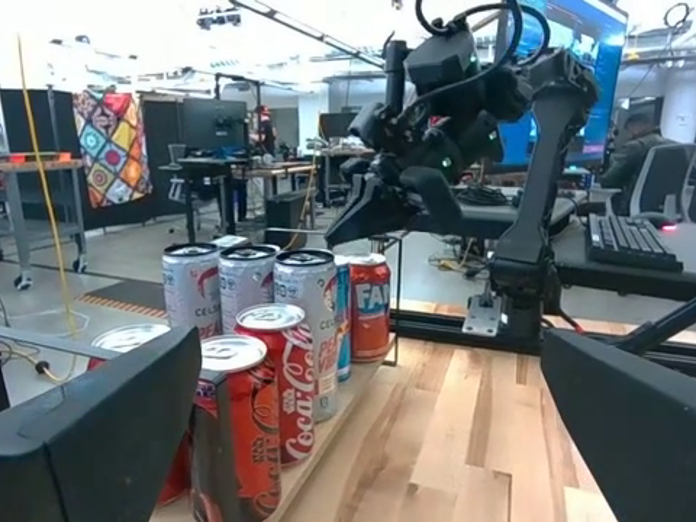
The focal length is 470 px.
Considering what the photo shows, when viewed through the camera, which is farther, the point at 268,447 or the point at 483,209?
the point at 483,209

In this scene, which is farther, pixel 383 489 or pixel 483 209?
pixel 483 209

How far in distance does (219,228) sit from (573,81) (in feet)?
14.842

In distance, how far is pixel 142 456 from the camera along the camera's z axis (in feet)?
0.259

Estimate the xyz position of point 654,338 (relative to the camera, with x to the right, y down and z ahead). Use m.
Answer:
(0.410, 0.104, 0.637)

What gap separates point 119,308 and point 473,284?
2610 millimetres

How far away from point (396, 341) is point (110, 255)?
443.3 centimetres

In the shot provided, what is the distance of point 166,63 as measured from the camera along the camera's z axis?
539.0 cm

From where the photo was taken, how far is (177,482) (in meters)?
0.326

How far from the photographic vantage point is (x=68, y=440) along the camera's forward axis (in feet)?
0.197

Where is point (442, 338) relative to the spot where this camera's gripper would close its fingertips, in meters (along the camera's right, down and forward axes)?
(0.140, 0.100, 0.623)

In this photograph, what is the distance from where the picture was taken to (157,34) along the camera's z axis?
5.286 m

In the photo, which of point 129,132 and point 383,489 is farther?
point 129,132

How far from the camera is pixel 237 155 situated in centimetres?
440.7

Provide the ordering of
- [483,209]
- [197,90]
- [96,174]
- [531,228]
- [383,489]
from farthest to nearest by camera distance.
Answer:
[197,90] > [96,174] > [483,209] > [531,228] > [383,489]

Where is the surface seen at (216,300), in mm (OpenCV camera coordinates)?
(-130, 39, 457)

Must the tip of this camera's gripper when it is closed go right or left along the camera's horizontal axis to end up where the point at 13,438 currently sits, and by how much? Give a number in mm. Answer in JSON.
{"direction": "left", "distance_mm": 48}

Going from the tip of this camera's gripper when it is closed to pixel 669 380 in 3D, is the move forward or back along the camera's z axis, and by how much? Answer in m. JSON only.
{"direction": "back", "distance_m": 0.032}

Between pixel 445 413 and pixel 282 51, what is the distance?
5.632 m

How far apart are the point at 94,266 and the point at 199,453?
4382mm

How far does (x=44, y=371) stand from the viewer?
2.325 meters

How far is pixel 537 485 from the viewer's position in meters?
0.428

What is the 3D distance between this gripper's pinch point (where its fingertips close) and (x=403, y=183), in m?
0.318

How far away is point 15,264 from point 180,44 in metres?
3.051

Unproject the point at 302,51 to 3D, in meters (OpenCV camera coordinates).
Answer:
(-0.537, -2.437, 5.448)

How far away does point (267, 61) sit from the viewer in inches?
215.77

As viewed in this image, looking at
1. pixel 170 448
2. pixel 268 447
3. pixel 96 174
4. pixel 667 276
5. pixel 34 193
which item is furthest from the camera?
pixel 96 174
